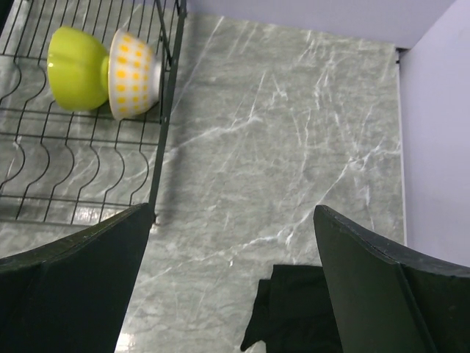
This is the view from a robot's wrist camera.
The actual length of the cream patterned bowl at (134, 73) is close to 10.1 cm.
Of the two, the cream patterned bowl at (134, 73) and the rack, the one nearest the camera is the cream patterned bowl.
The real width of the cream patterned bowl at (134, 73) is roughly 6.3 cm.
